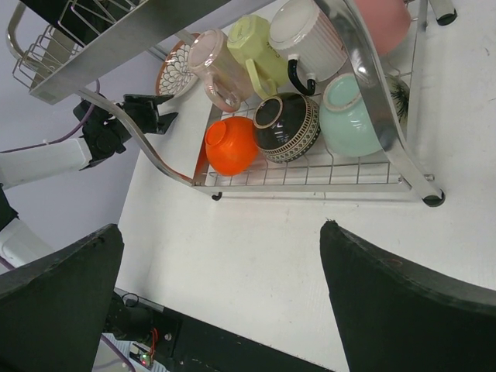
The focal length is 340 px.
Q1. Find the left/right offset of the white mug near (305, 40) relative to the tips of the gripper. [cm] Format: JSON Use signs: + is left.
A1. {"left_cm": -11.3}

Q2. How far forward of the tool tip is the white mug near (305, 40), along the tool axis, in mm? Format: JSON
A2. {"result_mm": 361}

